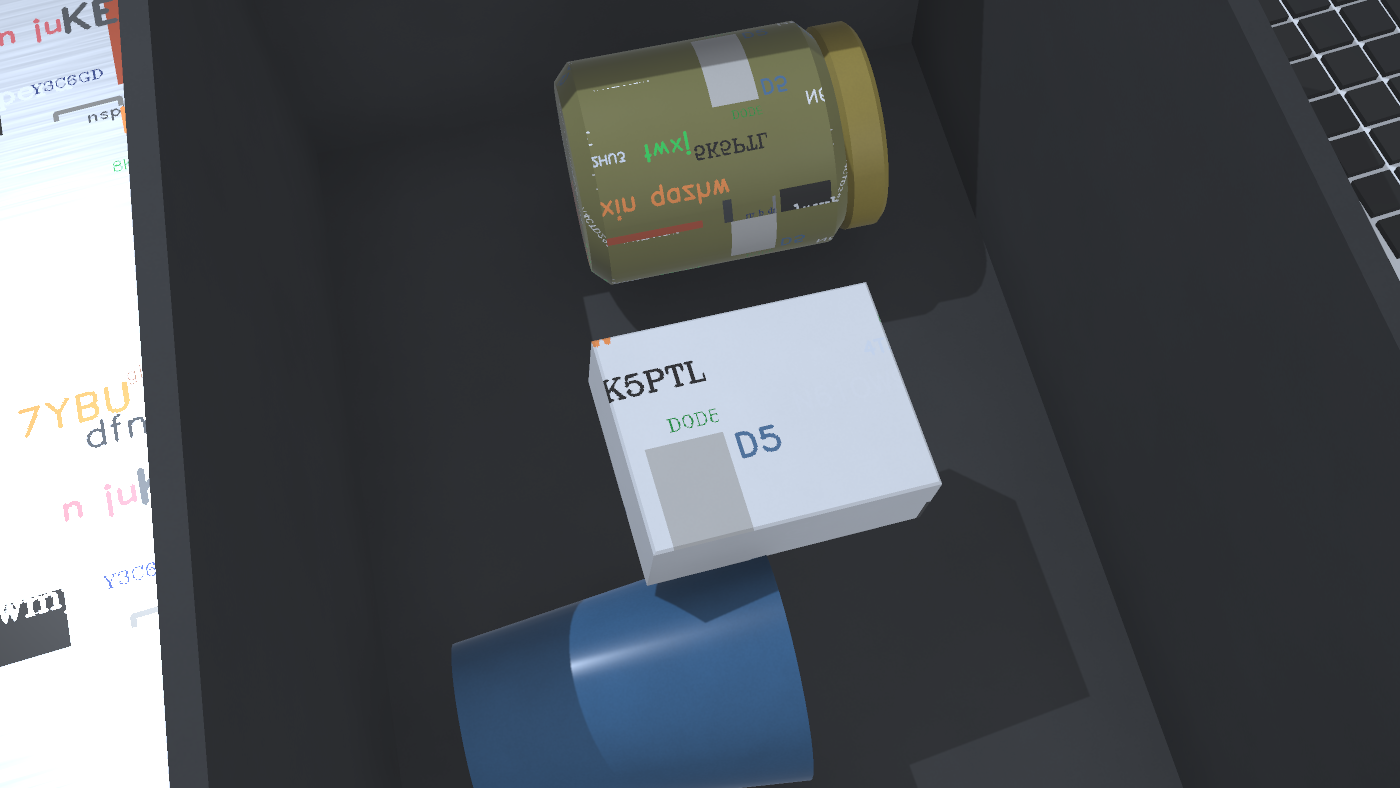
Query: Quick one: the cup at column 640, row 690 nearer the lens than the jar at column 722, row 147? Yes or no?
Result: yes
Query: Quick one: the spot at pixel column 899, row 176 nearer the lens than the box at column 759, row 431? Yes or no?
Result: no
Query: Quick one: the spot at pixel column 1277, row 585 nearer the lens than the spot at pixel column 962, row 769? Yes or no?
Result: yes
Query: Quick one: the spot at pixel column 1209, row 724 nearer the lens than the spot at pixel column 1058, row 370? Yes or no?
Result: yes
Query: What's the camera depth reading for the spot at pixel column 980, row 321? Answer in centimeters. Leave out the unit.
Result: 55.8
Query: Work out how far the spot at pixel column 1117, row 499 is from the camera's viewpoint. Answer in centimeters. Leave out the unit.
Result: 48.7
